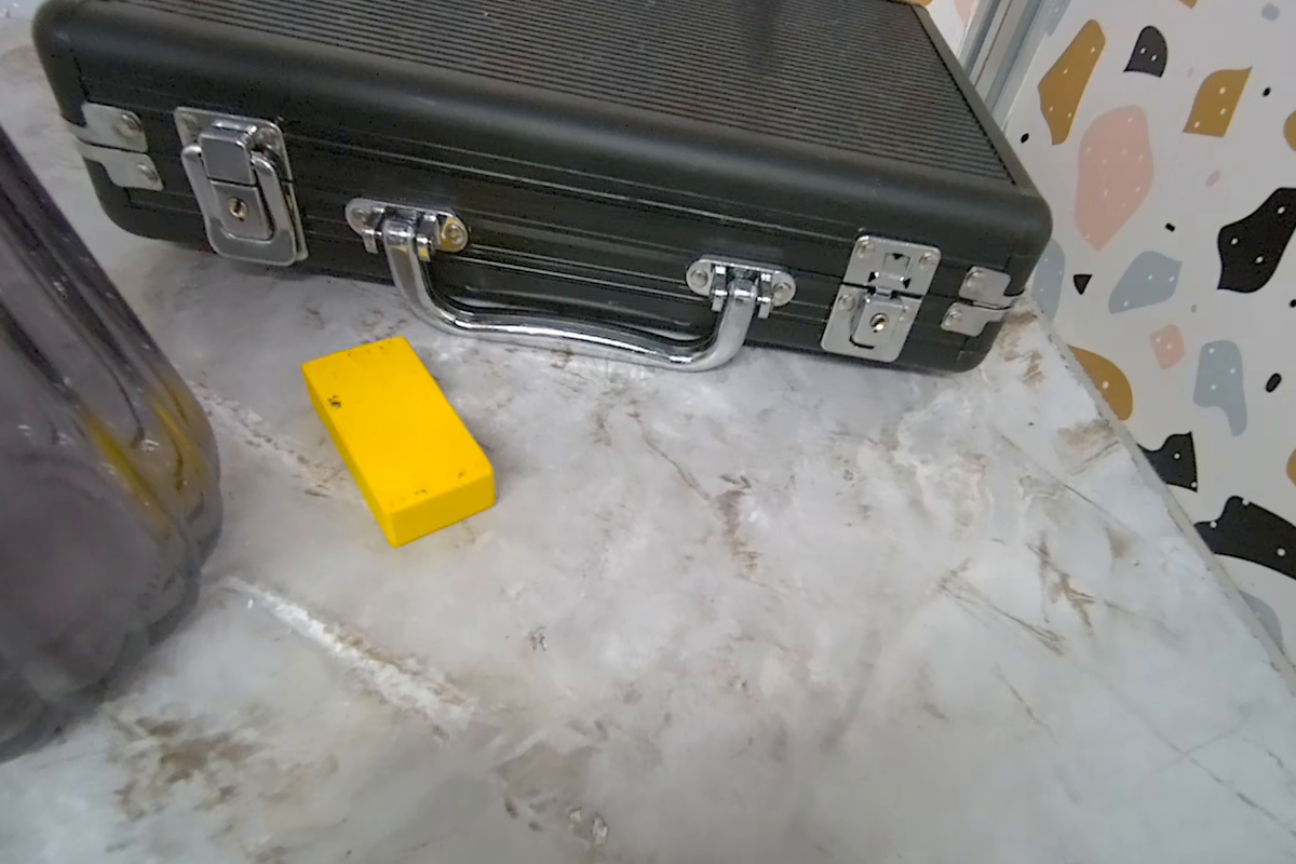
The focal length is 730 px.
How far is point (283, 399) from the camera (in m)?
0.212
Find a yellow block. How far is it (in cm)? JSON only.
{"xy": [397, 441], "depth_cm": 19.4}
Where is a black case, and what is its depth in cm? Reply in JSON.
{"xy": [545, 109], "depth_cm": 20.7}
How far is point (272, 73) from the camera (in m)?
0.197
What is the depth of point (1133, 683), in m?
0.212
